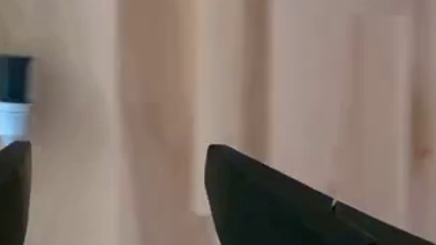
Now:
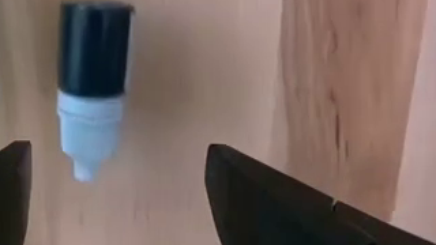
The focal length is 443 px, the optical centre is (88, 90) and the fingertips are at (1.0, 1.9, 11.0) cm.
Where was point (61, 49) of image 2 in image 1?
out of view
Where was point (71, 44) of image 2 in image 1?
[0, 76]
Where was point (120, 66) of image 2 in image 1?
[26, 88]
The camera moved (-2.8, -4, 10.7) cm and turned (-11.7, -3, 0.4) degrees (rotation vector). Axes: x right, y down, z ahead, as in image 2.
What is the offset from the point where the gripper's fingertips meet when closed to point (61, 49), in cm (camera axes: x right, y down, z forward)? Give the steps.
Match in image 1: out of view, so can't triangulate
Estimated depth: about 11.6 cm
Right of the camera = (x - centre x) * depth / focal length = (61 - 88) * 11.6 / 443 = -0.7 cm
Down from the camera = (y - centre y) * depth / focal length = (49 - 90) * 11.6 / 443 = -1.1 cm
Offset = (right, down, depth) - fingertips = (-0.7, -1.1, 11.6) - (1.0, 1.9, 11.0) = (-1.7, -3.0, 0.6) cm
If I closed now, would that point be between the fingertips? no
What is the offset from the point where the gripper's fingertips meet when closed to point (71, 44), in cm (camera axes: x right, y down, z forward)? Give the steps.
Match in image 1: (0, 76)
Lens distortion: small
With the camera's turn undone = (0, 76) rotated by (11.7, 3, -0.4) degrees = (21, -15)
Shift in y = -15 - 44 = -59 px
Pixels from centre = -15 - 90 = -105 px
Depth = (focal length * move down - pixels from centre * move ahead) / shift = (443 * (-4) - (-105) * 10.7) / (-59) = (-1772 - (-1123.5)) / (-59) = -648.5 / (-59) = 11.0 cm
Right of the camera = (x - centre x) * depth / focal length = (71 - 88) * 11.0 / 443 = -0.4 cm
Down from the camera = (y - centre y) * depth / focal length = (44 - 90) * 11.0 / 443 = -1.1 cm
Offset = (right, down, depth) - fingertips = (-0.4, -1.1, 11.0) - (1.0, 1.9, 11.0) = (-1.4, -3.0, 0.0) cm
If I closed now, would that point be between the fingertips? no
